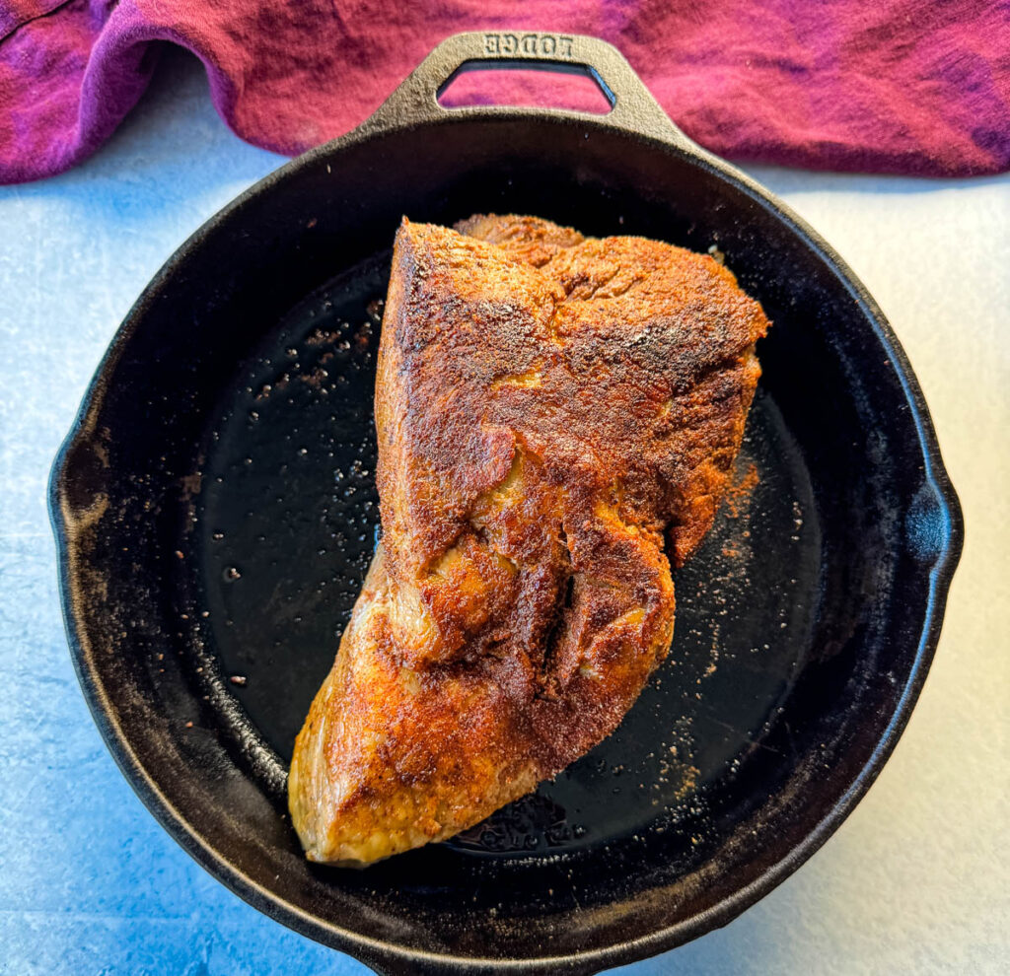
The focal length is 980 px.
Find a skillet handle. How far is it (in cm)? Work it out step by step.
Position in the image: (537, 57)
Edge pixels: (409, 76), (648, 91)
Size in the image = sqrt((648 - 409)^2 + (91 - 76)^2) = 239 px
Real size ≈ 8.1 cm
Depth = focal length * real size / size in the image = 980 * 8.1 / 239 = 33.2 cm
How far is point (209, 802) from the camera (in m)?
0.32
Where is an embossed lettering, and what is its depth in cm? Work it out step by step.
Position in the image: (529, 44)
Edge pixels: (484, 44), (571, 45)
Size in the image = sqrt((571 - 484)^2 + (45 - 44)^2) = 87 px
Real size ≈ 2.9 cm
Depth = focal length * real size / size in the image = 980 * 2.9 / 87 = 32.7 cm
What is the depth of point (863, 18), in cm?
37.3
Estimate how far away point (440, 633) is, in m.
0.28
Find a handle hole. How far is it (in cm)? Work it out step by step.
Position in the image: (527, 87)
Edge pixels: (444, 83), (609, 89)
Size in the image = sqrt((609 - 444)^2 + (89 - 83)^2) = 165 px
Real size ≈ 6.4 cm
Depth = focal length * real size / size in the image = 980 * 6.4 / 165 = 38.0 cm
